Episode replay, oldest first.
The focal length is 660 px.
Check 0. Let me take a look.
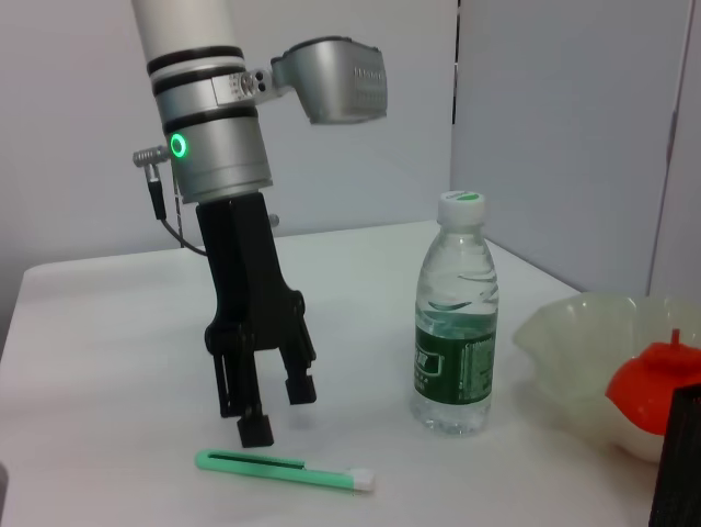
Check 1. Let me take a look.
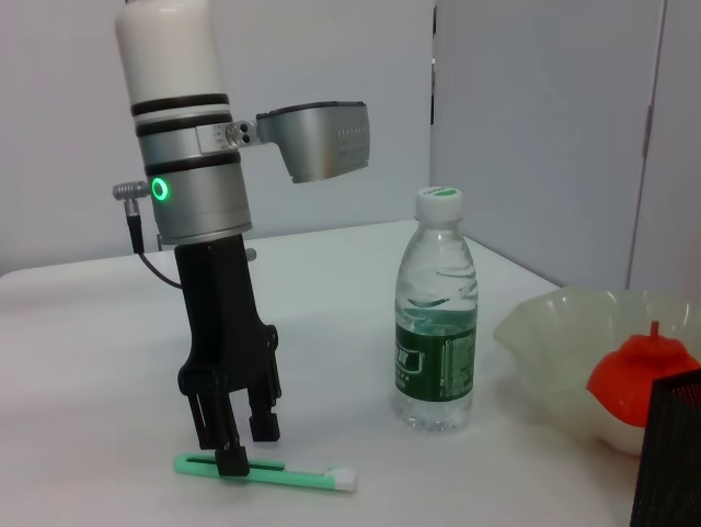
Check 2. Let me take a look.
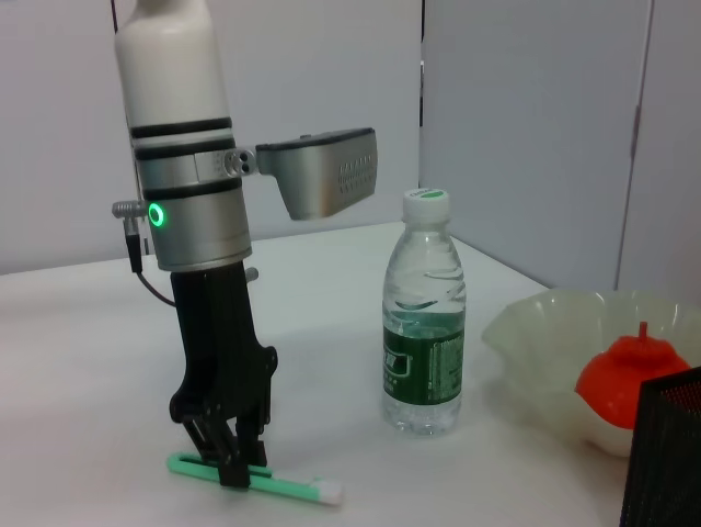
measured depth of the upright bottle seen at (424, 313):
45.9 centimeters
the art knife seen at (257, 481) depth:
43.8 centimeters
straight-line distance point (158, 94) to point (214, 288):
11.0 centimeters
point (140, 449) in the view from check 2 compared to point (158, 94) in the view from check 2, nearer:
point (158, 94) in the view from check 2
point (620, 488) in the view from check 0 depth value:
45.0 centimeters
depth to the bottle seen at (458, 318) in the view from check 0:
46.8 centimeters
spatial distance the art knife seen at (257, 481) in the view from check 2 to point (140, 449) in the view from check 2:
10.6 centimeters
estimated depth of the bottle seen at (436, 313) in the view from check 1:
46.4 centimeters
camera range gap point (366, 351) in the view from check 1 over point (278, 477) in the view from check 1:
18.5 centimeters
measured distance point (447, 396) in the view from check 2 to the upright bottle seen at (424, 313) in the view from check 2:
6.9 centimeters
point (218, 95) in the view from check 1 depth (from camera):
37.4 centimeters
